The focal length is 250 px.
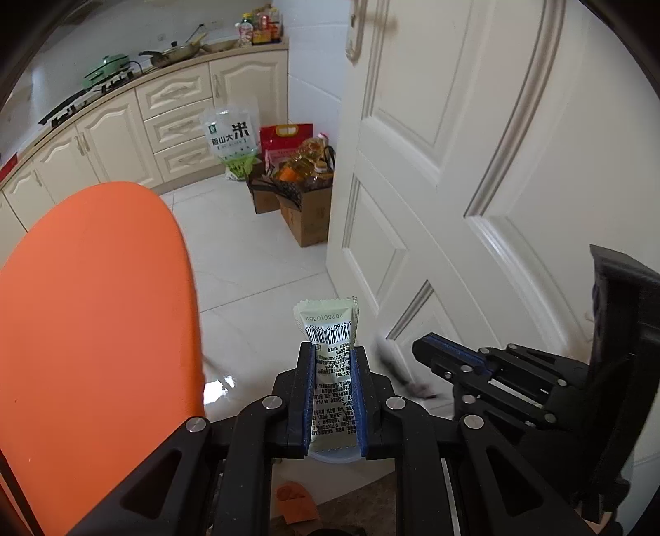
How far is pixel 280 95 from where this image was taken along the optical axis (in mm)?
1157

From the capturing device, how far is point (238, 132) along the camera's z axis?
3.908 feet

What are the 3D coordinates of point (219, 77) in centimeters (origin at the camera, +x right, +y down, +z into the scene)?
(-56.0, -103.7, 95.1)

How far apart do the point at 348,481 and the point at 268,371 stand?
0.475 meters

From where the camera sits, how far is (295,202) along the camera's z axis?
1.025 meters

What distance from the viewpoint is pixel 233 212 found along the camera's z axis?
1307mm

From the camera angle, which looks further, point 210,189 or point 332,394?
point 210,189

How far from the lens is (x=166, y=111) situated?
0.966 meters

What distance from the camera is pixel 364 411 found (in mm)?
72

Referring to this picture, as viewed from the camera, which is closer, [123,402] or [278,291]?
[123,402]

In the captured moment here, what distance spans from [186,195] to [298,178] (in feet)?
2.799

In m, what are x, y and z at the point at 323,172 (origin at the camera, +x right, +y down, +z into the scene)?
(-0.023, -0.418, 0.951)

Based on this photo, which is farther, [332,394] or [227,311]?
[227,311]

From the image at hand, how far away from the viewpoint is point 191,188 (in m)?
1.434

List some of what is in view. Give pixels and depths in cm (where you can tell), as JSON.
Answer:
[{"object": "orange bench", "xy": [90, 313]}, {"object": "pale green snack wrapper", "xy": [330, 371], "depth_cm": 11.4}, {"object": "white tiled floor", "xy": [264, 264], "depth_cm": 112.8}]

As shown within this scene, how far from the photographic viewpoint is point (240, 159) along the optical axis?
132.6cm

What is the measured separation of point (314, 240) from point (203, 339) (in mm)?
629

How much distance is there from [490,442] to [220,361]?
978 mm
